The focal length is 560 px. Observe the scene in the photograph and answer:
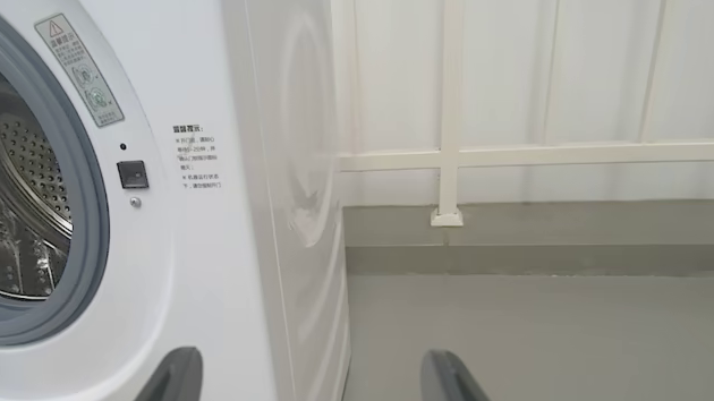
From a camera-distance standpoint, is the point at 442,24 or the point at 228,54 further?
the point at 442,24

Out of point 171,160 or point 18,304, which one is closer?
point 171,160

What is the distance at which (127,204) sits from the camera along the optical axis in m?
0.444

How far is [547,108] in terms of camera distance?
1285mm

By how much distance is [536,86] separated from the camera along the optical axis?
1.319 metres

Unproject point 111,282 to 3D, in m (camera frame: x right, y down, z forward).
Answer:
(-0.218, 0.070, 0.471)

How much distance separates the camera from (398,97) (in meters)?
1.336

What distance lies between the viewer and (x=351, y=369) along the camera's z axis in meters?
0.941

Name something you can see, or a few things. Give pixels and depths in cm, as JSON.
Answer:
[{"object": "white railing", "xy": [591, 152], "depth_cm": 129.0}, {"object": "low concrete kerb", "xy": [647, 248], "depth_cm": 119.6}]

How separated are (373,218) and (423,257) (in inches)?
8.78

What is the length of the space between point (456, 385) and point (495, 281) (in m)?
1.180

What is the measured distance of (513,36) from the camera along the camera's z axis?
1297mm

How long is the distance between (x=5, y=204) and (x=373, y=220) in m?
0.848

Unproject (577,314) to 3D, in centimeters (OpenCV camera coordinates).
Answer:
(41.4, 21.6, 108.3)

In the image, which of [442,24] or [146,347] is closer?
[146,347]

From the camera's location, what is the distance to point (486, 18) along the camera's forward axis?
1.294 meters

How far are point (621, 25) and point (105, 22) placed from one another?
1.136 m

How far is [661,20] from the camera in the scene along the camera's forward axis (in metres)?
1.187
